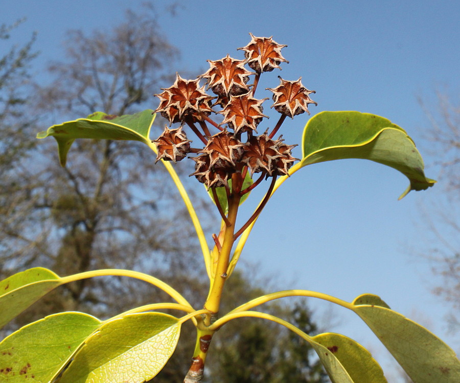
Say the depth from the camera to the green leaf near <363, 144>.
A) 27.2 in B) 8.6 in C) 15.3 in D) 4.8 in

D

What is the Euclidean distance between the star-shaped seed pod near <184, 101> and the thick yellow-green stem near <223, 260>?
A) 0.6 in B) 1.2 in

B

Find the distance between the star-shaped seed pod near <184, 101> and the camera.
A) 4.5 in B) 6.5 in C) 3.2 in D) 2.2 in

A

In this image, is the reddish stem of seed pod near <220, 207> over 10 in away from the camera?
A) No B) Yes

A

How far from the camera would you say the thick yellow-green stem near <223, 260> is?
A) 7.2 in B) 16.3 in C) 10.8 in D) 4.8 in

D

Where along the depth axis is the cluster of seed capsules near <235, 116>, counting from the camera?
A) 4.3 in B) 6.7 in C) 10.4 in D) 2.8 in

A

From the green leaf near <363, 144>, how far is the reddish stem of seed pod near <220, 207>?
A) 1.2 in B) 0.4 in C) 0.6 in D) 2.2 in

A

